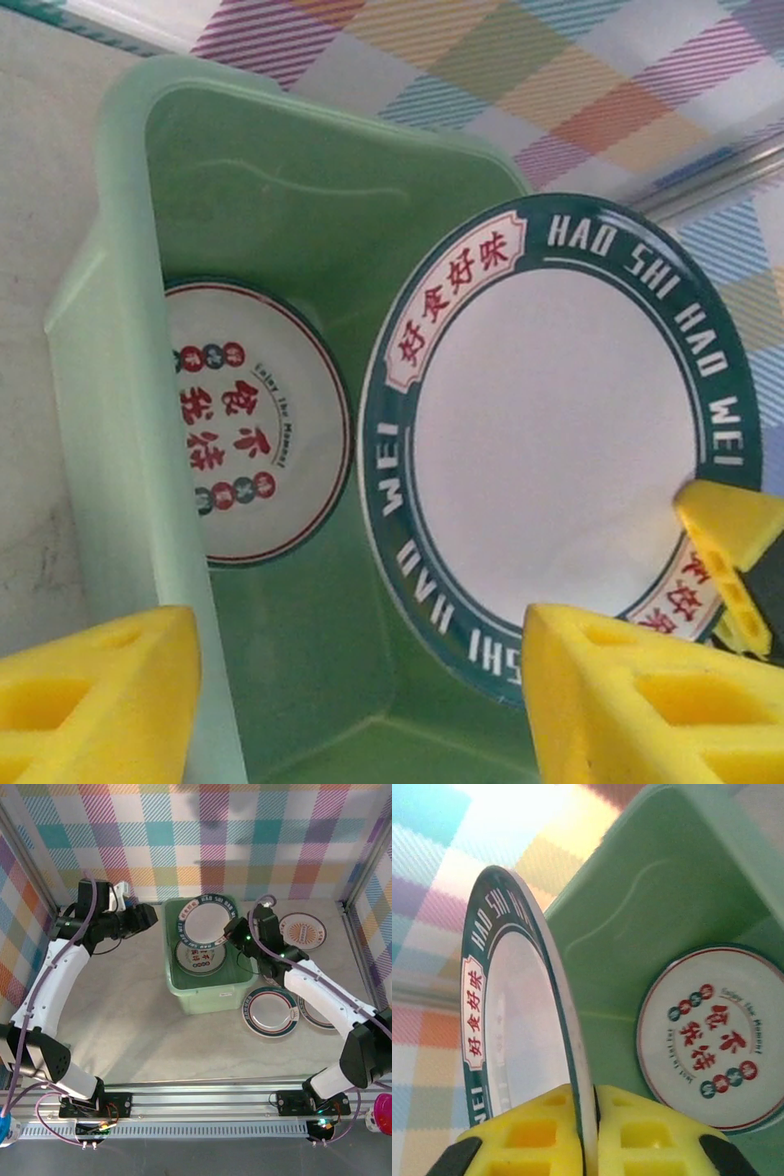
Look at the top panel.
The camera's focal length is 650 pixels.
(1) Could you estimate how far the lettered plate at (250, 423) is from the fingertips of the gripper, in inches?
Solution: 12.7 in.
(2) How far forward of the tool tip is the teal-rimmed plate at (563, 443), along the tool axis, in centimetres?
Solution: 14.6 cm.
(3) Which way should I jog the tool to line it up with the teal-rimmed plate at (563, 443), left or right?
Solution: Right.
